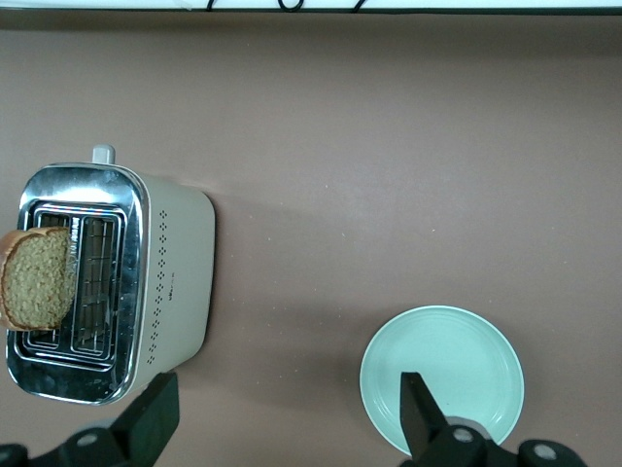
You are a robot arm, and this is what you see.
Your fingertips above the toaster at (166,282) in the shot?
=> No
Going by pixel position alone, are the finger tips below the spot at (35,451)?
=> No
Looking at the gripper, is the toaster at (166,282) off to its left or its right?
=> Left
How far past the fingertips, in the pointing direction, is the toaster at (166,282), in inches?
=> Roughly 10.0 in
